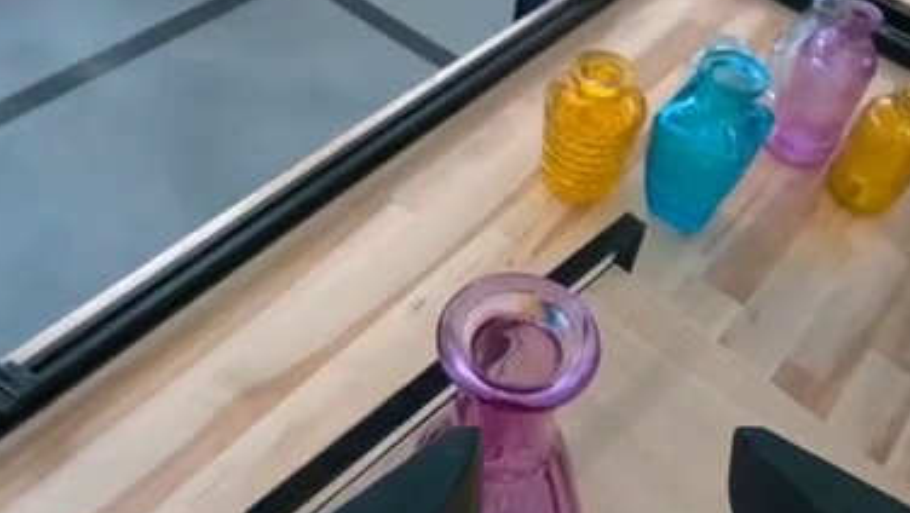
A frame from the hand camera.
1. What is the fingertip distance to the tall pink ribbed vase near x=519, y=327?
6.9 cm
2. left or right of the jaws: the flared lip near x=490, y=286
left
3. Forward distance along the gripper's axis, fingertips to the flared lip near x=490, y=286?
7.1 cm
